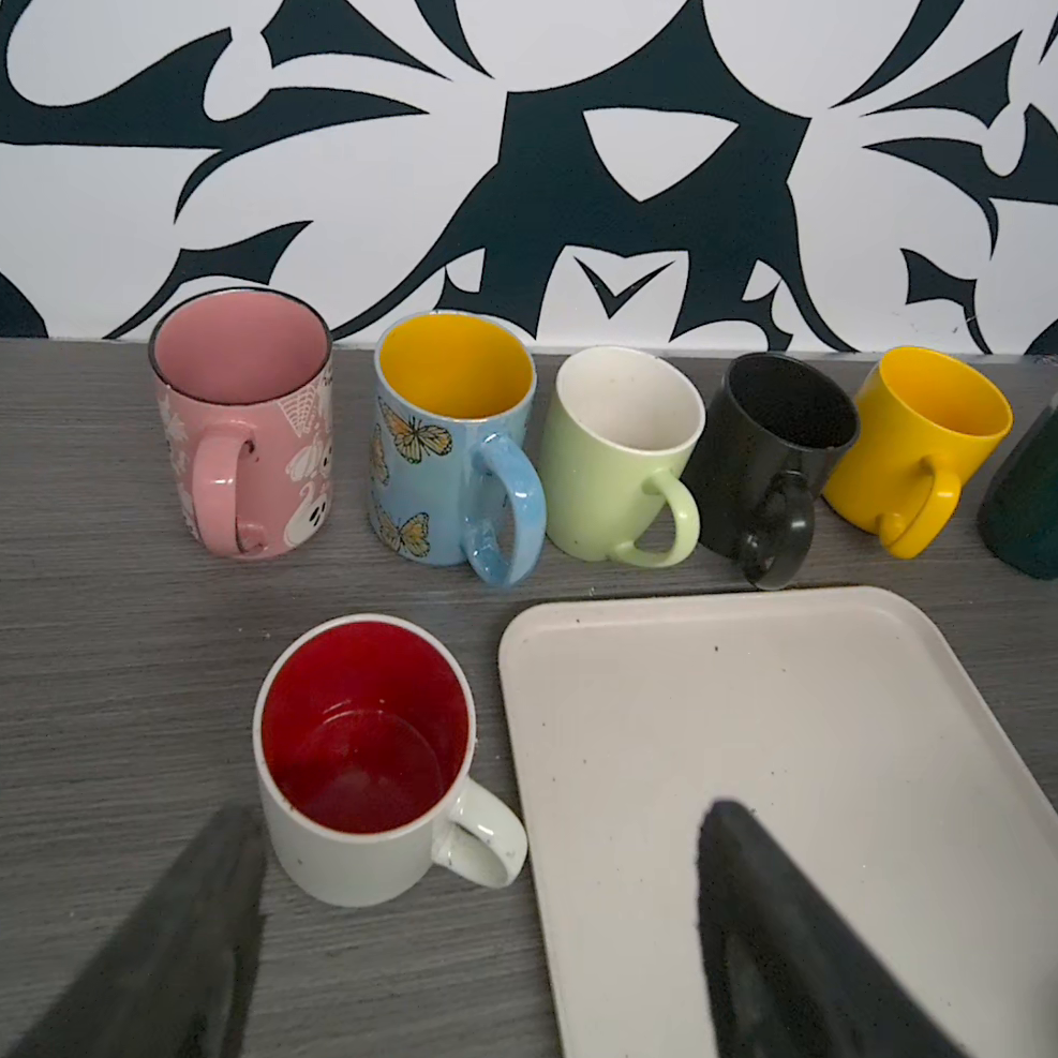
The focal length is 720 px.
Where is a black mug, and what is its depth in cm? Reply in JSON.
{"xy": [764, 521], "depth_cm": 42.5}
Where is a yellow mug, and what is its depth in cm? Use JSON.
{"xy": [922, 458], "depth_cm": 43.1}
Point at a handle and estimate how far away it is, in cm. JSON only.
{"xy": [479, 847], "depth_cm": 27.8}
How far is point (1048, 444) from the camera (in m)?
0.445
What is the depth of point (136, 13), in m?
0.425
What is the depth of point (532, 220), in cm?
55.1
